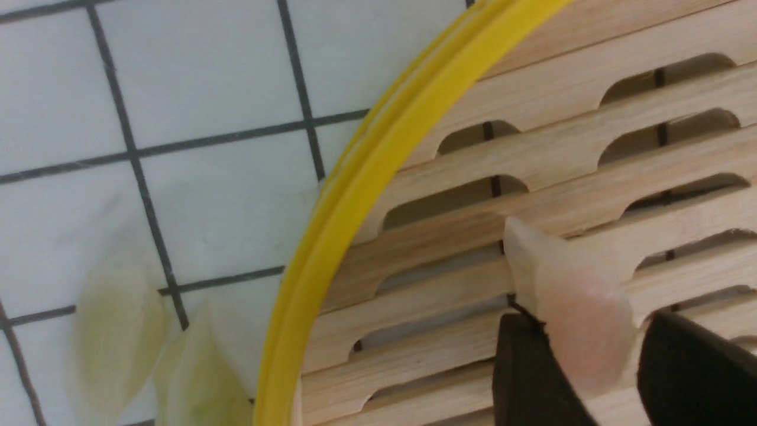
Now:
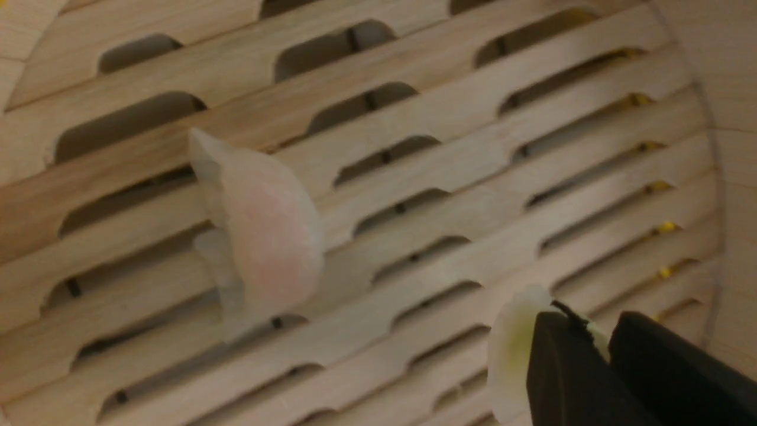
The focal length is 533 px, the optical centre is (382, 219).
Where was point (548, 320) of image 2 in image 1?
on the gripper
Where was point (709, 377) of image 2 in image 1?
on the gripper
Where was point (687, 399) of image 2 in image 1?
on the gripper
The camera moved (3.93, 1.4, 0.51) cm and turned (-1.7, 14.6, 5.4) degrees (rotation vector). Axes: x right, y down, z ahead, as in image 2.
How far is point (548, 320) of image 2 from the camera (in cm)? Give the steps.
Same point in image 1: it moves with the camera, so can't triangulate
Depth by eye ≈ 11.0 cm
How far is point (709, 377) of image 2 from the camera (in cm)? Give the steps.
Same point in image 1: it moves with the camera, so can't triangulate
Depth by eye ≈ 9.1 cm
